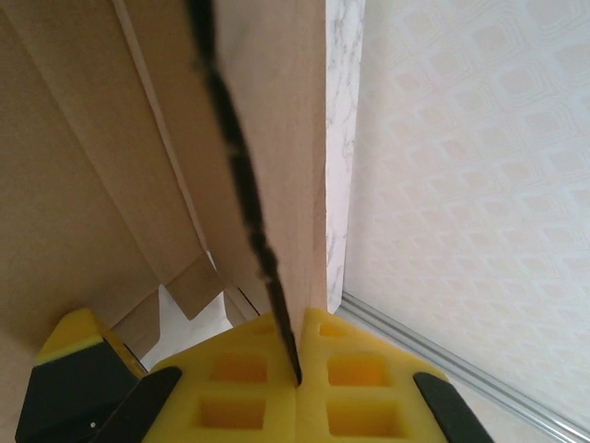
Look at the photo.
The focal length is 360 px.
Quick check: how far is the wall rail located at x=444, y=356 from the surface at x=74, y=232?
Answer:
758 mm.
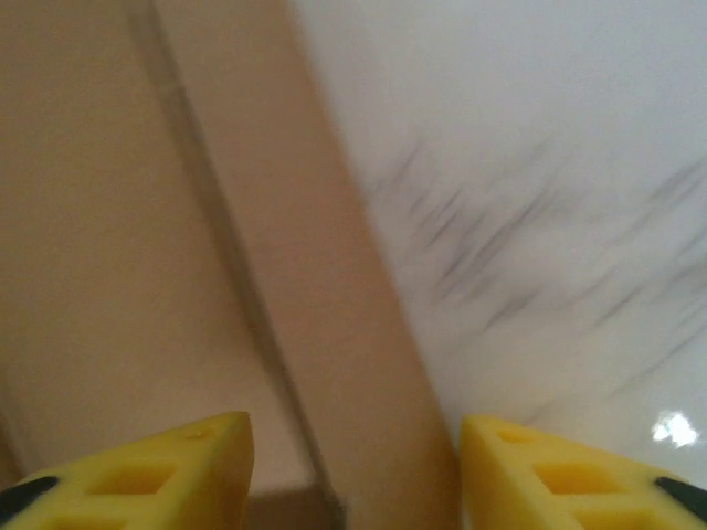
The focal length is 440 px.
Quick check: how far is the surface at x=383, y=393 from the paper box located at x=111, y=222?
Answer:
88 mm.
